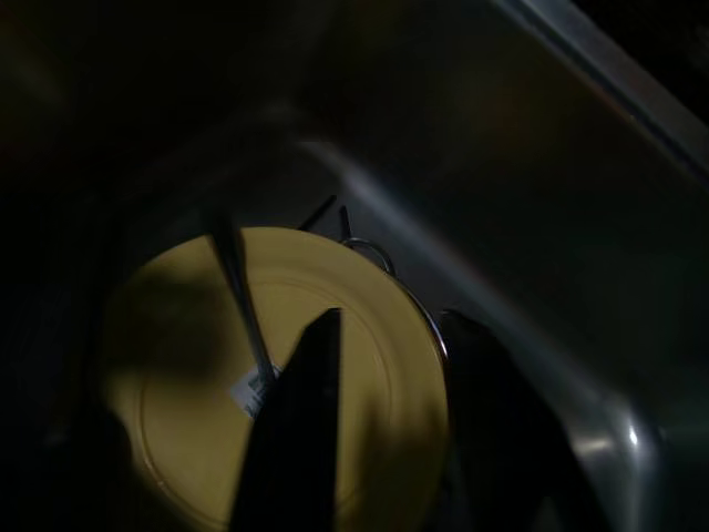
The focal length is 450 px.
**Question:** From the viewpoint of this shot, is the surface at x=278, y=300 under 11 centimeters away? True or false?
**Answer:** False.

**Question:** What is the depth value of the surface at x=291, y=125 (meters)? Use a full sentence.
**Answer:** The z-distance from the camera to the surface at x=291, y=125 is 0.37 meters.

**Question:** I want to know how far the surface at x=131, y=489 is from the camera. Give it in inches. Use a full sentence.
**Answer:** Measured from the camera, the surface at x=131, y=489 is 8 inches away.

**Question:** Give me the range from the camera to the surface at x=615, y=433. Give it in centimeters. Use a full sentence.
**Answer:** The surface at x=615, y=433 sits 38 centimeters from the camera.

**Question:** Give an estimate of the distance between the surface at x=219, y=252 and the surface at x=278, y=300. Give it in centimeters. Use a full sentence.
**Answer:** Taking depth into account, the surface at x=219, y=252 and the surface at x=278, y=300 are 4 centimeters apart.

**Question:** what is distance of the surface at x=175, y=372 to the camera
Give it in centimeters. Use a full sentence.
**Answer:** From the viewpoint of this photo, the surface at x=175, y=372 is 24 centimeters away.

